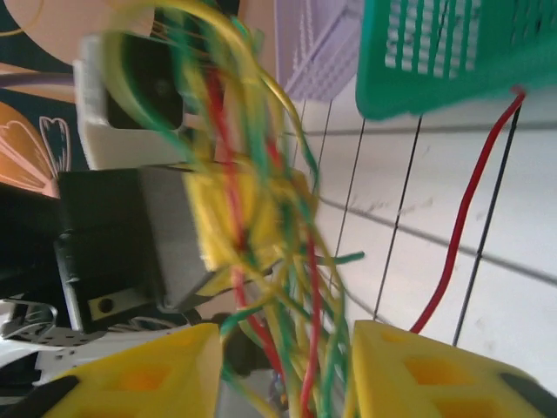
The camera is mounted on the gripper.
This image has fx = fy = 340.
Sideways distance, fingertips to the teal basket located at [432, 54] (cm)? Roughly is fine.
Laterally, the teal basket lies away from the gripper tips by 12 centimetres to the right.
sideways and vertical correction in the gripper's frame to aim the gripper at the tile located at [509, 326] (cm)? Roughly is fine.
The in-plane displacement from the gripper axis to the tile located at [509, 326] amounts to 16 centimetres to the right and 11 centimetres down.
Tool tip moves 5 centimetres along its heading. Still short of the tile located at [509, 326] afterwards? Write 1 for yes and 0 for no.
1
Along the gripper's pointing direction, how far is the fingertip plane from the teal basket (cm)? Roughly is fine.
The axial distance from the jaws to the teal basket is 23 centimetres.
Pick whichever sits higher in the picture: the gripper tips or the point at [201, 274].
The point at [201, 274] is higher in the picture.
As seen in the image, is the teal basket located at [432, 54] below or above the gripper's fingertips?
The teal basket located at [432, 54] appears above the gripper's fingertips in the image.
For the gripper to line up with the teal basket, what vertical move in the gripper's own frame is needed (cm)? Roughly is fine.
In the wrist camera image, the vertical offset of the teal basket from the gripper's pointing line is 6 centimetres up.
